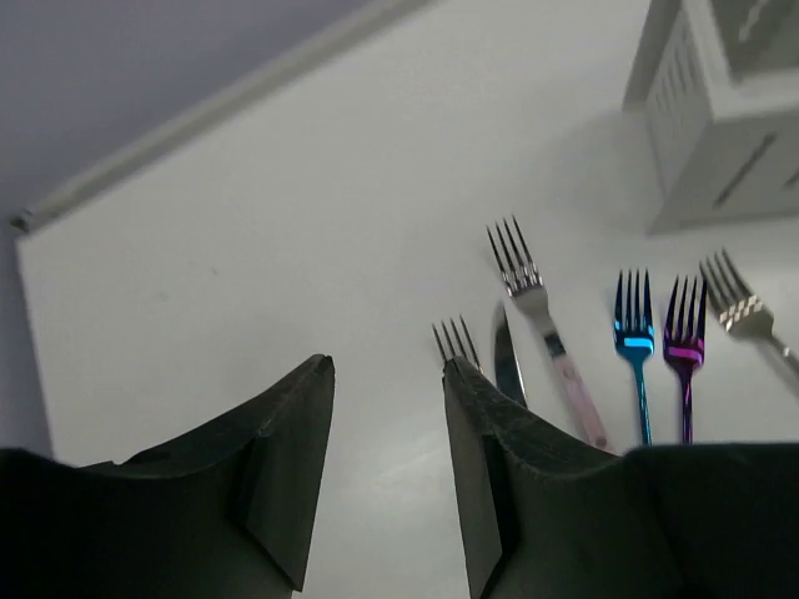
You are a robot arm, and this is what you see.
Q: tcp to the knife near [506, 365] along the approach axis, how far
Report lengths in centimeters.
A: I'd say 9.8 centimeters.
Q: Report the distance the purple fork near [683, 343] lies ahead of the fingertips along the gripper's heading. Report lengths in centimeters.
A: Something like 9.5 centimeters.
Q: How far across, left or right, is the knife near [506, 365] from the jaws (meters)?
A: About 0.077 meters to the right, I think.
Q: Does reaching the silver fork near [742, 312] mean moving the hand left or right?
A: Easy: right.
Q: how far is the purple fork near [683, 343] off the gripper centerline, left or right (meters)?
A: Roughly 0.186 meters to the right for the purple fork near [683, 343].
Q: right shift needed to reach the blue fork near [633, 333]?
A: yes
